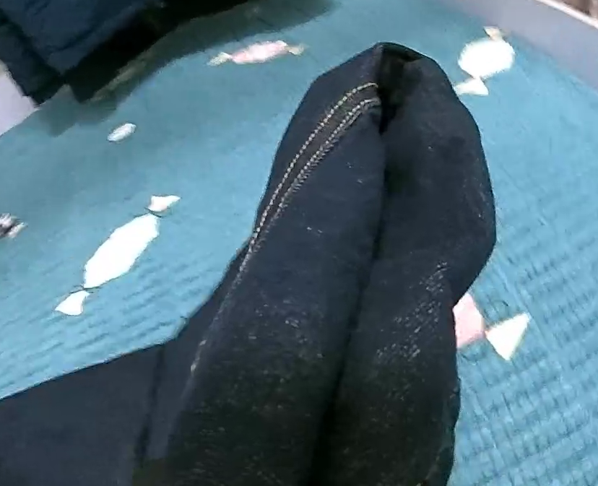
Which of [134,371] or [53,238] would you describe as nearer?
[134,371]

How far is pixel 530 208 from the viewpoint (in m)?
0.330

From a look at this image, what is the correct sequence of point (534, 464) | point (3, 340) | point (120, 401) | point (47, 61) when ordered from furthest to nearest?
point (47, 61) > point (3, 340) > point (120, 401) > point (534, 464)

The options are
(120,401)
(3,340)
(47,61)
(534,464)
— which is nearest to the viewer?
(534,464)

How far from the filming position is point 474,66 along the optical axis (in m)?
0.493

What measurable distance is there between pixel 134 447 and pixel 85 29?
2.051 feet

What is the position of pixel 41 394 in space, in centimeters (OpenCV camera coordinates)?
(-21.6, 12.4, 31.7)

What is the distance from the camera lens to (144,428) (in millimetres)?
274

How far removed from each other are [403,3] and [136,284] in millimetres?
628

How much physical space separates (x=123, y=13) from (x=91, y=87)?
0.602ft

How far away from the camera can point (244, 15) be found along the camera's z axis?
33.18 inches

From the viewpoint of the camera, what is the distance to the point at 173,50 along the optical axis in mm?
825

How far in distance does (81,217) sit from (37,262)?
0.079 m

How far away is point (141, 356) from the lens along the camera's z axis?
32.5 cm

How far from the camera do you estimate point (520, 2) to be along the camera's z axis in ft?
1.458

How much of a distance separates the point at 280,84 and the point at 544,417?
1.644 ft

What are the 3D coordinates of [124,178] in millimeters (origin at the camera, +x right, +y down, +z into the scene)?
(-218, -88, 540)

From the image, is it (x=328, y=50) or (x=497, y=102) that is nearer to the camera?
(x=497, y=102)

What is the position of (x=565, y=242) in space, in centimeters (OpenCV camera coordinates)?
(20.5, -0.9, 30.1)

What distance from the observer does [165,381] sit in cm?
30.0

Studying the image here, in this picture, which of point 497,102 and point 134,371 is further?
point 497,102

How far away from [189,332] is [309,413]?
28.0 cm

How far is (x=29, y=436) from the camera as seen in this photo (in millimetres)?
285
